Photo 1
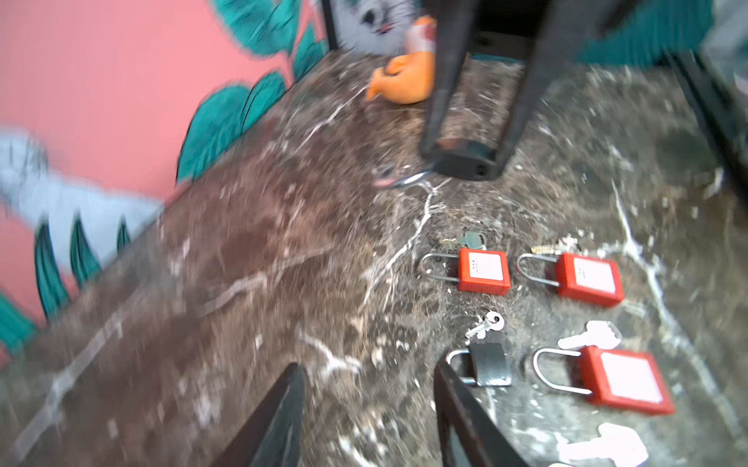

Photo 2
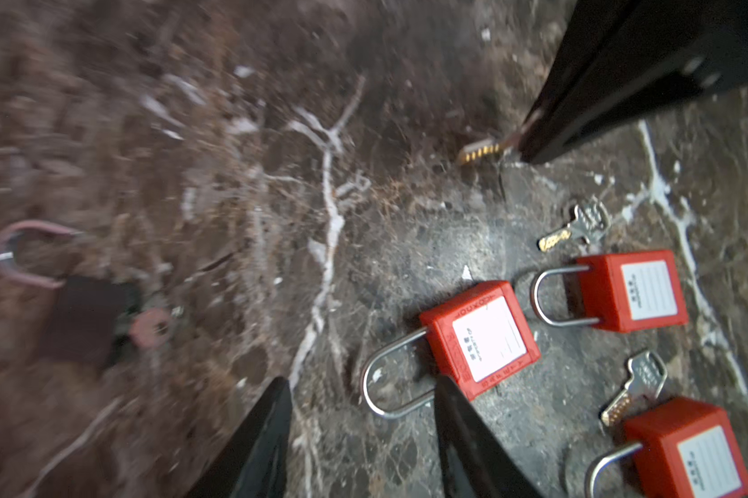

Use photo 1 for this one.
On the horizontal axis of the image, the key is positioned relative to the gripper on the right.
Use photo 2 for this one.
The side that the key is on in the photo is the right.
